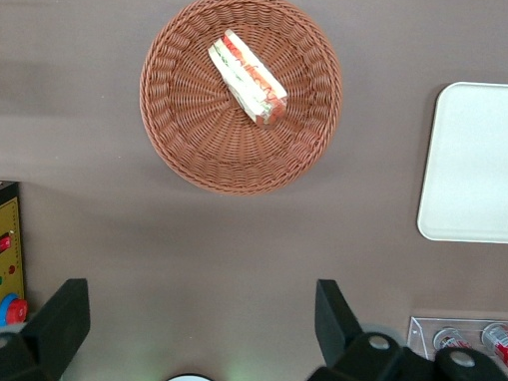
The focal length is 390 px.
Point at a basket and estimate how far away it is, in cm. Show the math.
Pixel: (173, 117)
Edge pixels: (140, 93), (341, 93)
Span in pixels = 341 - 140 = 201 px
Physical span ≈ 29.2 cm
Distance = focal length · physical span / span in pixels = 390 · 29.2 / 201 = 56.7 cm
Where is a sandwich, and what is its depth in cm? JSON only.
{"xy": [247, 78], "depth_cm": 51.2}
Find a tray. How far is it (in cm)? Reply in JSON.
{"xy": [491, 168], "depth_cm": 63.7}
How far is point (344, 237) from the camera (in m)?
0.666
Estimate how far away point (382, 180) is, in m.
0.643
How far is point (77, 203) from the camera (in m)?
0.655
